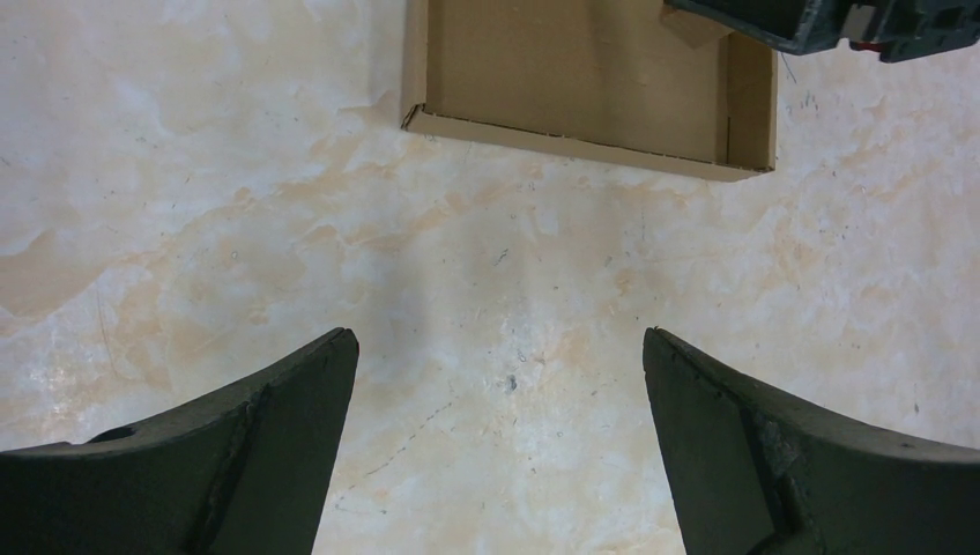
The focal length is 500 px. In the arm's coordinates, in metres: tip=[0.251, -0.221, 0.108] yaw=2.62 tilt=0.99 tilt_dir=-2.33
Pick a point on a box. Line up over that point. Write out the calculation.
Box: pixel (566, 78)
Where the gripper would land: (431, 333)
Error right in the image ≈ 0.070 m
Error up in the image ≈ 0.136 m
Image right, in the arm's axes = (cos(yaw), sin(yaw)) = (cos(2.62), sin(2.62)) = (-0.867, 0.498)
Image up, in the arm's axes = (-sin(yaw), cos(yaw)) = (-0.498, -0.867)
Move = error right × image right + error up × image up = 0.070 × (-0.867, 0.498) + 0.136 × (-0.498, -0.867) = (-0.128, -0.083) m
New position = tip + move = (0.251, -0.221) + (-0.128, -0.083) = (0.123, -0.304) m
Distance to move = √((-0.128)² + (-0.083)²) = 0.153 m
Already lined up (within 0.02 m)? 0.153 ≥ 0.02, so no
